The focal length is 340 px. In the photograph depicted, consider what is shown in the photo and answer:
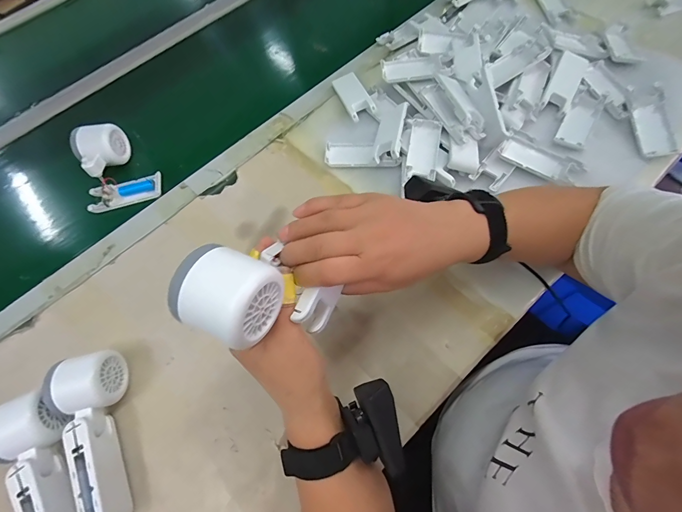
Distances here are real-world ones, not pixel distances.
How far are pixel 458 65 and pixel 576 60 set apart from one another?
0.536ft

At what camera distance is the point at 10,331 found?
16.45 inches

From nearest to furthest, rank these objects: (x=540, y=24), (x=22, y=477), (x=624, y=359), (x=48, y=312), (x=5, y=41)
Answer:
(x=624, y=359), (x=22, y=477), (x=48, y=312), (x=540, y=24), (x=5, y=41)

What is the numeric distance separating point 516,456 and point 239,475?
257mm

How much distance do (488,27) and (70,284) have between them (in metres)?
0.70

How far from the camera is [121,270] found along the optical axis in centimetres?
43.9

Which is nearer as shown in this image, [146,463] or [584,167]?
[146,463]

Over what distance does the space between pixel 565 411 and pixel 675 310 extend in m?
0.10

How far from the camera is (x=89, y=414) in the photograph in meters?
0.34

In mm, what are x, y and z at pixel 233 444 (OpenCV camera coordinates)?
(-111, 195, 349)

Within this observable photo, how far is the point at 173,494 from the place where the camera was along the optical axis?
335mm

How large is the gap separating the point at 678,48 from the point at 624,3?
0.12 m

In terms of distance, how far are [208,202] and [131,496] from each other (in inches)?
13.60

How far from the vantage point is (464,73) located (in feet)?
1.58

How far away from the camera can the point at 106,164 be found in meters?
0.49

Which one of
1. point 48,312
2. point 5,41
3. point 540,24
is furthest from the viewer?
point 5,41

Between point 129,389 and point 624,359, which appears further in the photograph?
point 129,389

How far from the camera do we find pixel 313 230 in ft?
0.88

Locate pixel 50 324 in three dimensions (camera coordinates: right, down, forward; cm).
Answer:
(-35.4, 8.3, 41.2)

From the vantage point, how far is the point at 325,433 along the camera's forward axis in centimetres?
26.8

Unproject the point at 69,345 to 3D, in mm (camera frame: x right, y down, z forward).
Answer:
(-316, 104, 392)

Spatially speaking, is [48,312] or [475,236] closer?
[475,236]

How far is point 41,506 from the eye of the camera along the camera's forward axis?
0.31 m
